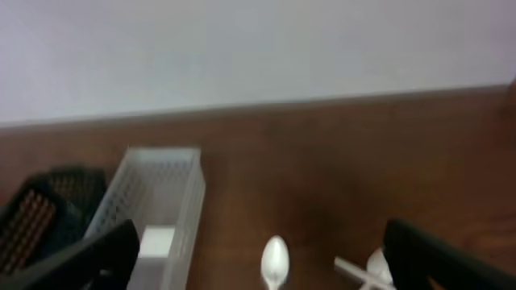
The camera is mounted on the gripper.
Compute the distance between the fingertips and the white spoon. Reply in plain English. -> Something like 303 millimetres.
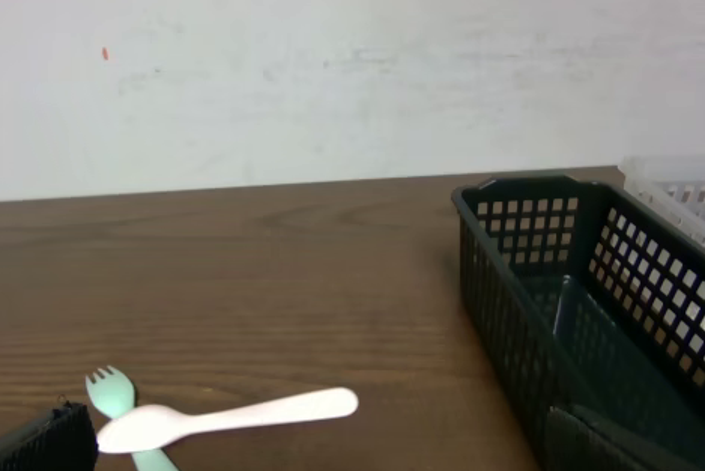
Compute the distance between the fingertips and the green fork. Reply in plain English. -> Something like 217 millimetres.
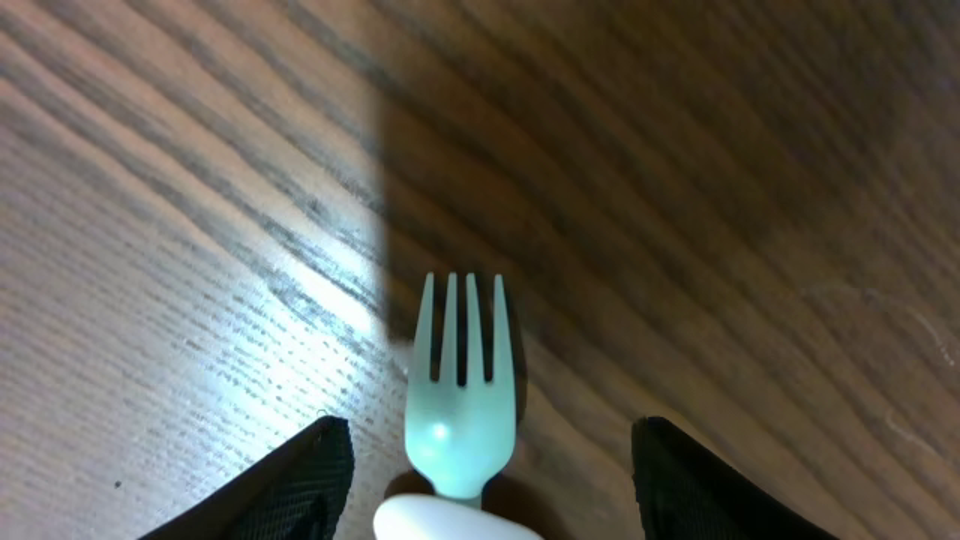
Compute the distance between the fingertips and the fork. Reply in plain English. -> Something like 17 millimetres.
